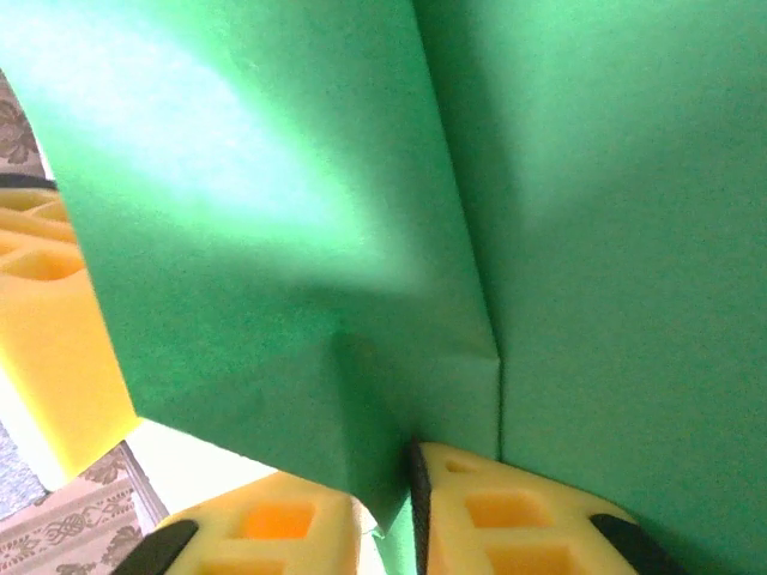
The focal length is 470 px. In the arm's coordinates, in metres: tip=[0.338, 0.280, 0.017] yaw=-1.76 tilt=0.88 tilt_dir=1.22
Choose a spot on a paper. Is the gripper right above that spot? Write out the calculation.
Paper: pixel (360, 180)
Spot straight below the gripper: (422, 448)
Error right in the image ≈ 0.011 m, after correcting for the viewing angle (in raw pixels, the point is left of the landing spot)
Error up in the image ≈ 0.057 m
Image right, in the arm's axes = (cos(yaw), sin(yaw)) = (cos(-1.76), sin(-1.76)) = (-0.188, -0.982)
Image up, in the arm's axes = (-sin(yaw), cos(yaw)) = (0.982, -0.188)
Move = error right × image right + error up × image up = 0.011 × (-0.188, -0.982) + 0.057 × (0.982, -0.188) = (0.054, -0.022) m
New position = tip + move = (0.338, 0.280) + (0.054, -0.022) = (0.392, 0.258) m
Distance to move = √(0.054² + (-0.022)²) = 0.058 m
Lined up (within 0.02 m)? 0.058 ≥ 0.02, so no
